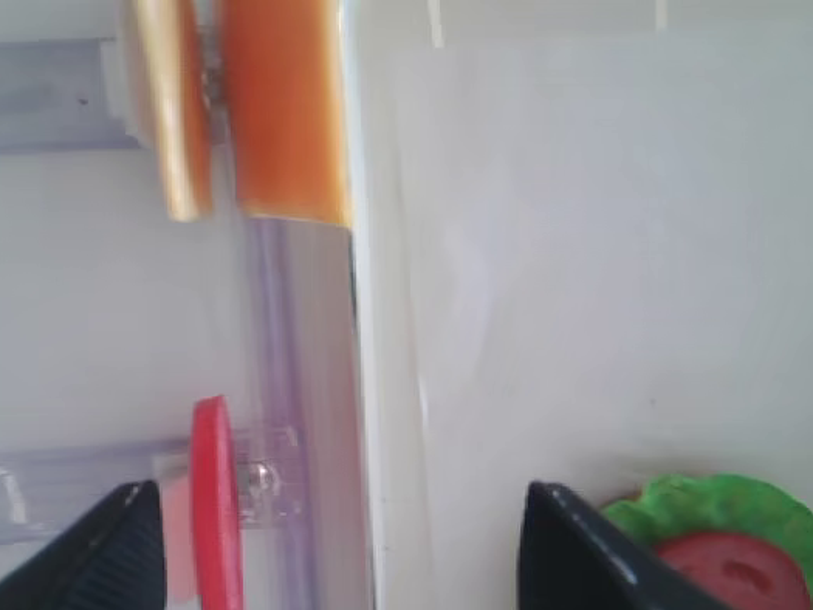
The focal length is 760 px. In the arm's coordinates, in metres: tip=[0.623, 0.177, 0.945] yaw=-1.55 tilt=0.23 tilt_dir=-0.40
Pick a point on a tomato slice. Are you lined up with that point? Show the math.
Tomato slice: at (744, 572)
Going straight down, the gripper lands at: (296, 342)
Gap right in the picture: about 0.162 m
Gap up in the picture: about -0.086 m
Picture right, in the arm's axes = (cos(yaw), sin(yaw)) = (cos(-1.55), sin(-1.55)) = (0.021, -1.000)
Picture up, in the arm's axes = (-sin(yaw), cos(yaw)) = (1.000, 0.021)
Move = gap right * picture right + gap up * picture up = 0.162 * (0.021, -1.000) + (-0.086) * (1.000, 0.021) = (-0.083, -0.164) m
New position = tip + move = (0.623, 0.177) + (-0.083, -0.164) = (0.540, 0.013) m
Length of the move = sqrt((-0.083)^2 + (-0.164)^2) = 0.184 m
Lined up (within 0.02 m)? 0.184 >= 0.02, so no
